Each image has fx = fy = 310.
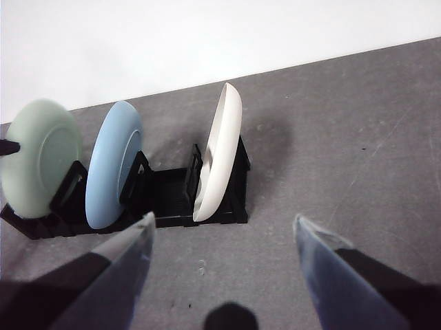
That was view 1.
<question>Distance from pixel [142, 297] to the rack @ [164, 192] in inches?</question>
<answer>The estimated distance from pixel [142, 297] to the rack @ [164, 192] is 7.1 inches.</answer>
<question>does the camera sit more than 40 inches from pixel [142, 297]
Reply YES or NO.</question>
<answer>NO</answer>
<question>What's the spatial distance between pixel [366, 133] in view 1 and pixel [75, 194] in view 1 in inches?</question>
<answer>The 3D distance between pixel [366, 133] in view 1 and pixel [75, 194] in view 1 comes to 20.3 inches.</answer>
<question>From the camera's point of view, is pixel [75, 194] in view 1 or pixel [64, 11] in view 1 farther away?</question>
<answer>Between pixel [64, 11] in view 1 and pixel [75, 194] in view 1, the greater distance from the camera belongs to pixel [64, 11] in view 1.</answer>
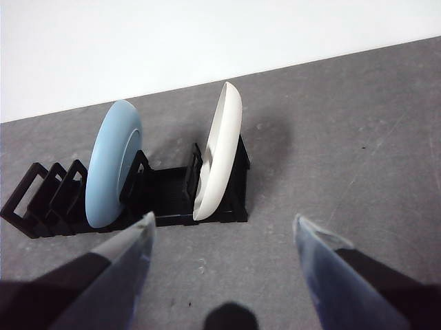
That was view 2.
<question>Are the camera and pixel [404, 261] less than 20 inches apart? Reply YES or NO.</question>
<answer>YES</answer>
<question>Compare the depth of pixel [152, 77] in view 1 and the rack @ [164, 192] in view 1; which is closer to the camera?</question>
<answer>Depth-wise, of pixel [152, 77] in view 1 and the rack @ [164, 192] in view 1, the nearer is the rack @ [164, 192] in view 1.</answer>
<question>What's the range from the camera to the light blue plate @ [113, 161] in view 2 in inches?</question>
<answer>The camera's distance to the light blue plate @ [113, 161] in view 2 comes out to 15.9 inches.</answer>
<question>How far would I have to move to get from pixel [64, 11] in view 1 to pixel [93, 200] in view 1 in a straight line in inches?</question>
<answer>Between pixel [64, 11] in view 1 and pixel [93, 200] in view 1, the distance is 20.1 inches.</answer>
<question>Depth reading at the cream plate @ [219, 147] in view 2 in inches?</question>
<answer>From where the picture was taken, the cream plate @ [219, 147] in view 2 is about 13.8 inches away.</answer>
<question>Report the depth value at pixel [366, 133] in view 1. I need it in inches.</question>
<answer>From where the picture was taken, pixel [366, 133] in view 1 is about 20.2 inches away.</answer>
